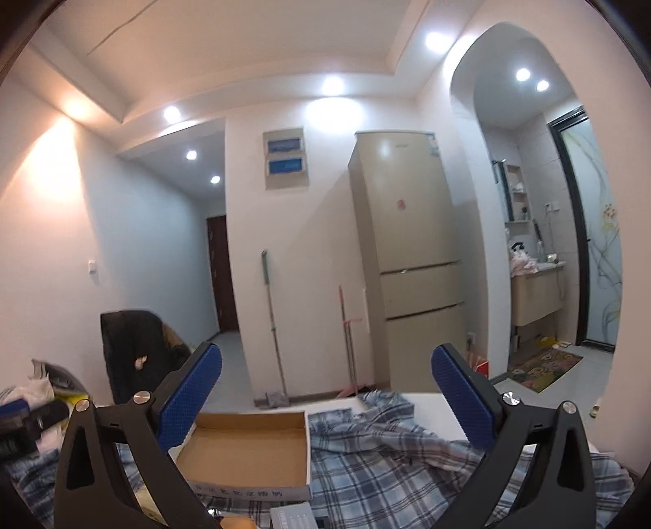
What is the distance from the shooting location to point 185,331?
3.014m

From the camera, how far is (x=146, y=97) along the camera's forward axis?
1.307 m

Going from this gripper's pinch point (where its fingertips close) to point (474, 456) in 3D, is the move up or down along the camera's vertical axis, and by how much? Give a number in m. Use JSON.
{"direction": "down", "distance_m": 0.192}

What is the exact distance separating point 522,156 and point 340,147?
2.001 m

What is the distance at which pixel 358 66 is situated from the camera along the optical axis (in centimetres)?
145.8

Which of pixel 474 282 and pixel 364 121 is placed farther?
pixel 364 121

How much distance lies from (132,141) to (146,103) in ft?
1.754

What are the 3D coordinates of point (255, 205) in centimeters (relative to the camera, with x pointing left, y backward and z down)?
(50.3, -173.7, -48.4)

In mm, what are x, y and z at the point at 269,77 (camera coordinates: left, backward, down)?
(413, -1429, -1452)

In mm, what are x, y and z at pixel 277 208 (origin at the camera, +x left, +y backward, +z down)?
(338, -1745, -455)

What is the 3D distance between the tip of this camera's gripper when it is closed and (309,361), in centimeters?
172.3

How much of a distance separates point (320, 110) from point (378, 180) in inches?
39.72

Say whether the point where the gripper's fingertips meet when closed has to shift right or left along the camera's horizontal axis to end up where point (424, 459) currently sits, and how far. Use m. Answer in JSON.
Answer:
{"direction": "right", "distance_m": 0.141}

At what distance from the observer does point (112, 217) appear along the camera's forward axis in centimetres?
170.2

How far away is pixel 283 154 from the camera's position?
1738mm

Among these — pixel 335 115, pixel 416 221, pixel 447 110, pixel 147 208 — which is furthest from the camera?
pixel 147 208

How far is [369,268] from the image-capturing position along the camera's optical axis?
1.546 meters

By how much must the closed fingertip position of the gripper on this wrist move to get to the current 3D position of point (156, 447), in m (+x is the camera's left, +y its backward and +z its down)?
(0.045, 0.087, 0.009)

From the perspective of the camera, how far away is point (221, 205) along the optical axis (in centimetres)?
426.4

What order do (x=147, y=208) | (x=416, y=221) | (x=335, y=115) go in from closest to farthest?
(x=416, y=221) → (x=335, y=115) → (x=147, y=208)

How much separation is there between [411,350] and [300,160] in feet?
4.948

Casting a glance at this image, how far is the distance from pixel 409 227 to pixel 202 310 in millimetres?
3562

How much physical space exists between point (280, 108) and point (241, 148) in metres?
0.484

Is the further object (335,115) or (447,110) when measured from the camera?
(335,115)

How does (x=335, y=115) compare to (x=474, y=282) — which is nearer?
(x=474, y=282)

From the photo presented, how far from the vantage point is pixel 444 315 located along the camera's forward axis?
4.307ft

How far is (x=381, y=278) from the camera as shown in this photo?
1.296 metres
